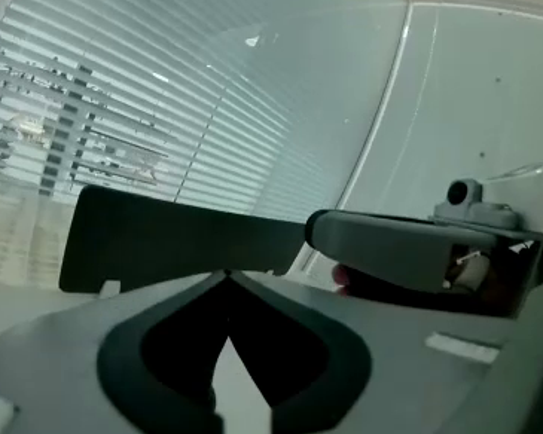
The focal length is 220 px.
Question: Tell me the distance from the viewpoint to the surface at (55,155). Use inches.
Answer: The surface at (55,155) sits about 9.4 inches away.

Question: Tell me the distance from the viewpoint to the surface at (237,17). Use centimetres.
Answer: About 33.6 centimetres from the camera.

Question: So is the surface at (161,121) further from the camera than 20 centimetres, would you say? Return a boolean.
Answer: true

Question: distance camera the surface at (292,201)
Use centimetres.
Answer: Depth: 79.7 centimetres.

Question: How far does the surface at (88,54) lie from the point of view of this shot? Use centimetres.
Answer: Maybe 20.1 centimetres.

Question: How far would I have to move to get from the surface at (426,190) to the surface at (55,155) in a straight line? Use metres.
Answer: Close to 1.201 metres.

